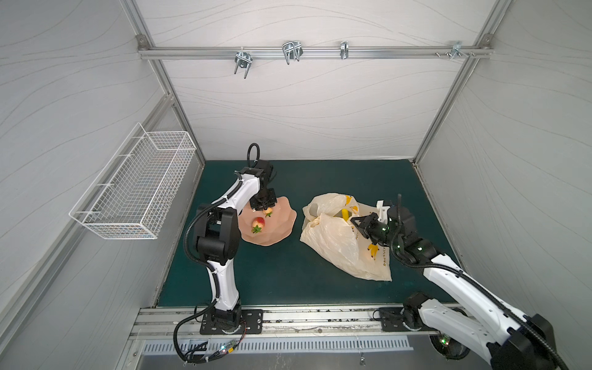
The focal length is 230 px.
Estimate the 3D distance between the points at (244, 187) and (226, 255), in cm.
18.8
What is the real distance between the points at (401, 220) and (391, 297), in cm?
38.6
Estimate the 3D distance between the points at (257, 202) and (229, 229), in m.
0.335
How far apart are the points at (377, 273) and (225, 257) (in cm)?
54.9
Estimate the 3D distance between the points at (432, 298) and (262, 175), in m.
0.626
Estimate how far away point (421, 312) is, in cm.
63.2
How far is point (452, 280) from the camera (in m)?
0.504
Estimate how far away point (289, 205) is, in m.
0.995
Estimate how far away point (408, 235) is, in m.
0.600
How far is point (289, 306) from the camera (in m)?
0.791
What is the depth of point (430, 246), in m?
0.578
